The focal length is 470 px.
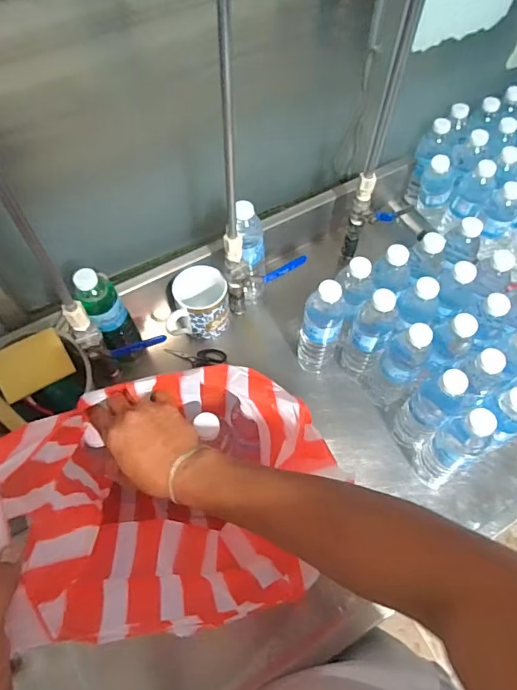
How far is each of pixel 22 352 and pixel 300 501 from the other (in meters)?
0.485

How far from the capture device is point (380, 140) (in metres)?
0.862

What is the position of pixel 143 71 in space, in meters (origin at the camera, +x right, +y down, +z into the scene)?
(-0.190, -0.450, 0.774)

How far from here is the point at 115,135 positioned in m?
0.810

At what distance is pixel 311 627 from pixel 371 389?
360 millimetres

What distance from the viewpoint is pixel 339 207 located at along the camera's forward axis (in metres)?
0.891

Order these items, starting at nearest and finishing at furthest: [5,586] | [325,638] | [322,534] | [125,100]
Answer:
[5,586]
[322,534]
[325,638]
[125,100]

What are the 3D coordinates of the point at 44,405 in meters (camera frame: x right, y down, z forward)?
(-0.317, 0.089, 0.696)

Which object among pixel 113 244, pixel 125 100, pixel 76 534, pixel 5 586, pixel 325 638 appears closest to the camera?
pixel 5 586

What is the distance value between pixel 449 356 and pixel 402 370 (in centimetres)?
6.7

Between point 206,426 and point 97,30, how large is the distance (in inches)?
24.54

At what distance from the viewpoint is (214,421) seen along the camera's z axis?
1.828ft

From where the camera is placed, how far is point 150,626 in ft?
1.420

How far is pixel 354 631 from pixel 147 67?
0.906 meters

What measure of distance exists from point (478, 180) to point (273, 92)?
1.283ft

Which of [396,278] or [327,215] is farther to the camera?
[327,215]

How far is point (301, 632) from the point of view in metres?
0.648

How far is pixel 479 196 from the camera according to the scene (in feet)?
2.782

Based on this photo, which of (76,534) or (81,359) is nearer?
(76,534)

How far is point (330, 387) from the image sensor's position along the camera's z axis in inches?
32.41

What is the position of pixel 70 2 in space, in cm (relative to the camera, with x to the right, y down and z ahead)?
(-26.9, -49.1, 67.2)

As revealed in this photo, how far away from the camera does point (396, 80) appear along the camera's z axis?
2.551 ft

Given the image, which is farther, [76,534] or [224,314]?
[224,314]
